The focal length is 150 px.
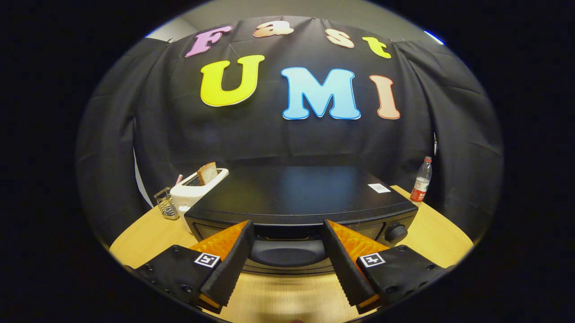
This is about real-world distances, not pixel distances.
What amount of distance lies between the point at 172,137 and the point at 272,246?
735 mm

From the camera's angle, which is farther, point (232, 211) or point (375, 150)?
point (375, 150)

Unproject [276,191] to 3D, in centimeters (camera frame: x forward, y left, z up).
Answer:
(21.2, 2.3, -4.8)

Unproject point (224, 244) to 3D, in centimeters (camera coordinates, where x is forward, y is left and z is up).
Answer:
(8.5, 5.1, -7.1)

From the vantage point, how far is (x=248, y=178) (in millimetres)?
268

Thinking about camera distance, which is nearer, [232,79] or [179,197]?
[179,197]

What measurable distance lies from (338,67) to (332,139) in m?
0.438

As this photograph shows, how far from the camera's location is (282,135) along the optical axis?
0.582 meters

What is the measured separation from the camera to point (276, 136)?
579 mm

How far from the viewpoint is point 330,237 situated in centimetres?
10.6

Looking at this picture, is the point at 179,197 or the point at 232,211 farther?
the point at 179,197

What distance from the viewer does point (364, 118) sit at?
59.4 cm

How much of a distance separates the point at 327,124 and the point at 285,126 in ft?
0.581

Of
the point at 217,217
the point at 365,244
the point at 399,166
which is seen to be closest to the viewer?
the point at 365,244

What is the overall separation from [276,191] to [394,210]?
0.560 feet

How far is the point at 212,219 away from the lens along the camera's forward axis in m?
0.134

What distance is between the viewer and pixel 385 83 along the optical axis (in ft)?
1.821

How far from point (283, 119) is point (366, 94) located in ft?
1.458

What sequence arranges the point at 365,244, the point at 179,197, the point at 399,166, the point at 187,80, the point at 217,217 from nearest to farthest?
1. the point at 365,244
2. the point at 217,217
3. the point at 179,197
4. the point at 187,80
5. the point at 399,166

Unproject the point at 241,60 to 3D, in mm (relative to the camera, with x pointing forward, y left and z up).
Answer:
(477, 239, 566)

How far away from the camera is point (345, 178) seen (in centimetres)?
26.2

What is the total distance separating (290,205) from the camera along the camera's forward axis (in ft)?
0.568

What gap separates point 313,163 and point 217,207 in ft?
1.648
